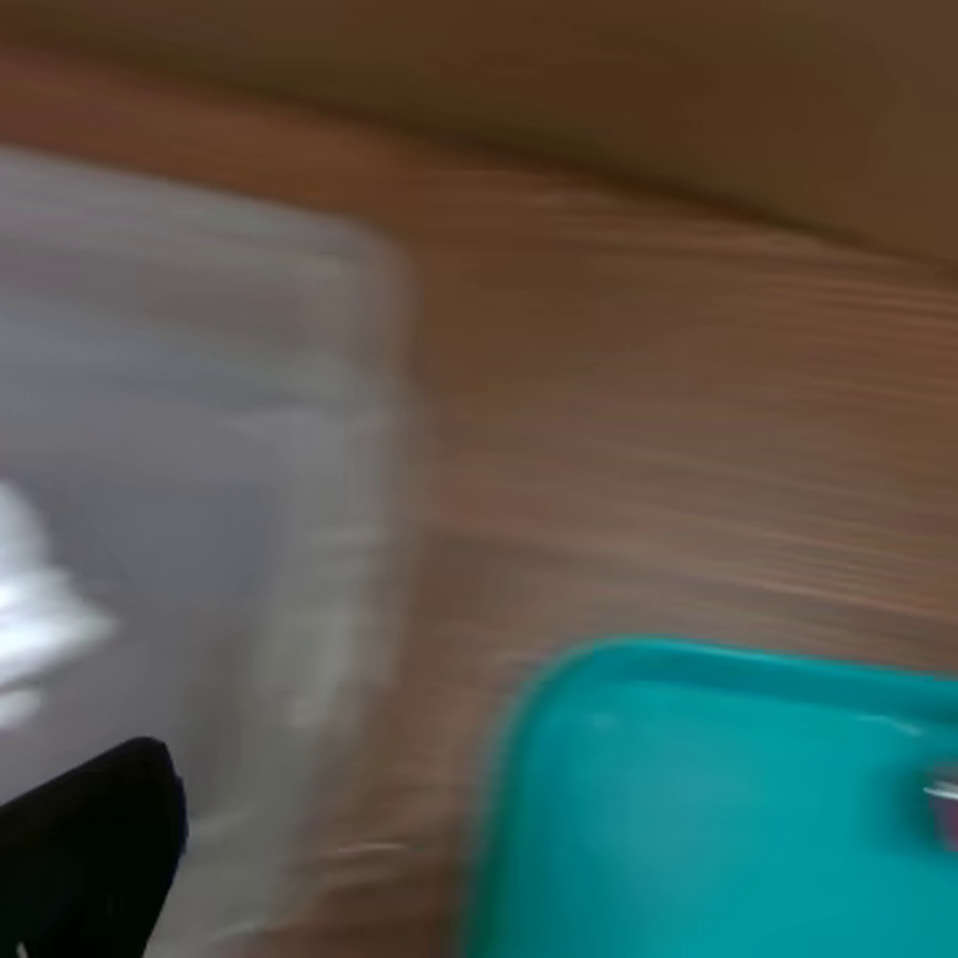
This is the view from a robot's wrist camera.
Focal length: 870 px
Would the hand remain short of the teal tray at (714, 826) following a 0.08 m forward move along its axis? Yes
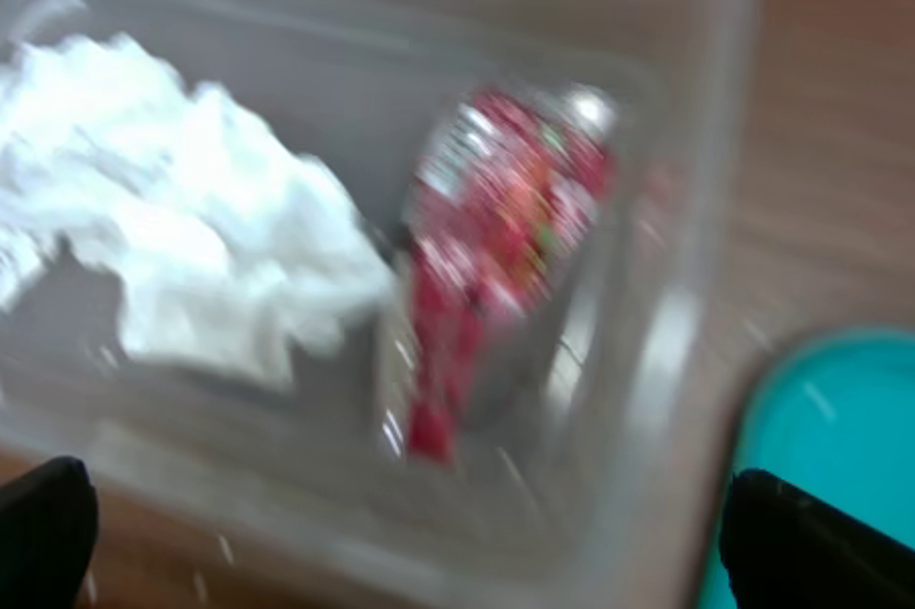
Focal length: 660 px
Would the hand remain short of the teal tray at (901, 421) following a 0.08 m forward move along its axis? Yes
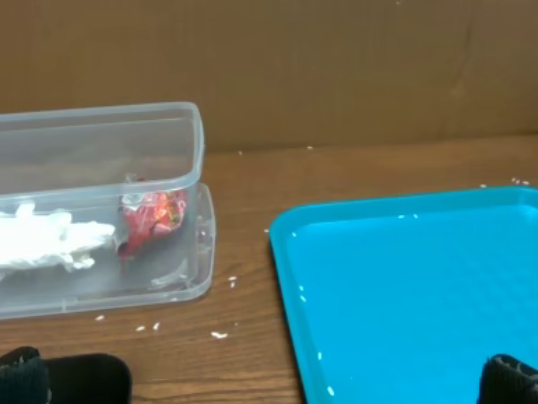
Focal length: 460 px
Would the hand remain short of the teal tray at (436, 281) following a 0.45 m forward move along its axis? No
